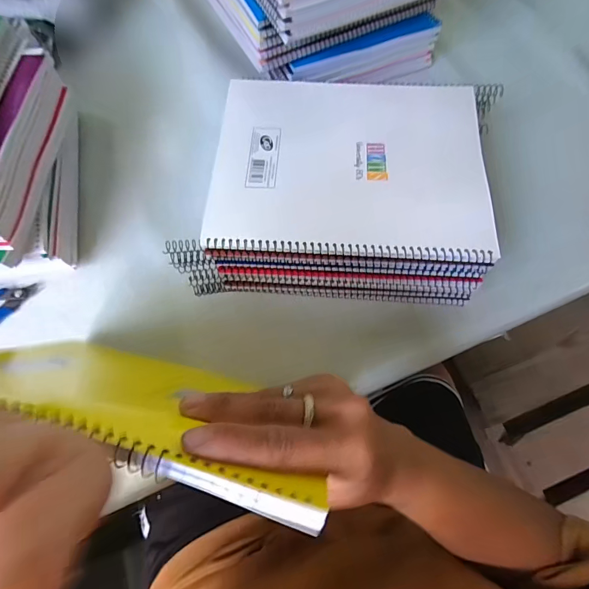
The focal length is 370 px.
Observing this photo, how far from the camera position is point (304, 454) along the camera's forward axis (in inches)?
6.45

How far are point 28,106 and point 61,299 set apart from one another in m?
0.19

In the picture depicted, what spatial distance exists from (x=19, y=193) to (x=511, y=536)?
1.580 feet

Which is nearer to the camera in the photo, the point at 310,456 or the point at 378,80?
the point at 310,456

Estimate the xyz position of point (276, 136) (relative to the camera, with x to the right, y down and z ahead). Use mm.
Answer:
(-18, -154, 361)

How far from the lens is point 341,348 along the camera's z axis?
37.2 cm

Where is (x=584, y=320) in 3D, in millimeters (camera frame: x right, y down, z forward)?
(817, 73, 1044)

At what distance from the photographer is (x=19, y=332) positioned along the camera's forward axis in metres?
0.38

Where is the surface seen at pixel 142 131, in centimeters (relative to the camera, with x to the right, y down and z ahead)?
(-19.8, -21.3, 48.5)

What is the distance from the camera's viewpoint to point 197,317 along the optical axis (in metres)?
0.38

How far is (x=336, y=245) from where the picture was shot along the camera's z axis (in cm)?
31.3

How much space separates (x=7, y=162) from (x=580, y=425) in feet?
4.09

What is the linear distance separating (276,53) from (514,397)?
1.00 m

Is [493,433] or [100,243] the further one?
[493,433]

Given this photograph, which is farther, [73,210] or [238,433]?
[73,210]

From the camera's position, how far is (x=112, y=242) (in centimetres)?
41.7

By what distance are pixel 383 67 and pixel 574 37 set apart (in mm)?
300

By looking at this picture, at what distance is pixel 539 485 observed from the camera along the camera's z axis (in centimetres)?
92.3

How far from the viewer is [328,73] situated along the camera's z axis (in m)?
0.47

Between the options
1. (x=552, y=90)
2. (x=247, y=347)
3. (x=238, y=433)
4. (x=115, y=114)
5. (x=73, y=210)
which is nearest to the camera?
(x=238, y=433)

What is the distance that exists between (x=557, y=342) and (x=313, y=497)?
1116 mm

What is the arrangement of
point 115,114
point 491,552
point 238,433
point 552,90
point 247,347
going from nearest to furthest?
point 238,433 < point 491,552 < point 247,347 < point 115,114 < point 552,90

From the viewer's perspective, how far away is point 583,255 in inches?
18.66
